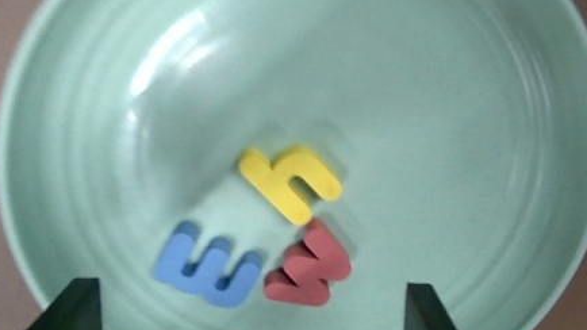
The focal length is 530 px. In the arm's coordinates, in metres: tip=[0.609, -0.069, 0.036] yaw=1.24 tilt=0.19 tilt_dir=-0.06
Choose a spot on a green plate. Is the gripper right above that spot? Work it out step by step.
Green plate: pixel (340, 10)
Going straight down, the gripper lands at: (256, 247)
Gap right in the picture ≈ 0.032 m
Gap up in the picture ≈ 0.089 m
Picture right, in the arm's axes = (cos(yaw), sin(yaw)) = (cos(1.24), sin(1.24)) = (0.325, 0.946)
Picture up, in the arm's axes = (-sin(yaw), cos(yaw)) = (-0.946, 0.325)
Move = gap right · picture right + gap up · picture up = 0.032 · (0.325, 0.946) + 0.089 · (-0.946, 0.325) = (-0.074, 0.059) m
Target = tip + move = (0.609, -0.069) + (-0.074, 0.059) = (0.535, -0.010) m
Length of the move = √((-0.074)² + 0.059²) = 0.095 m
Lined up (within 0.02 m)? 0.095 ≥ 0.02, so no
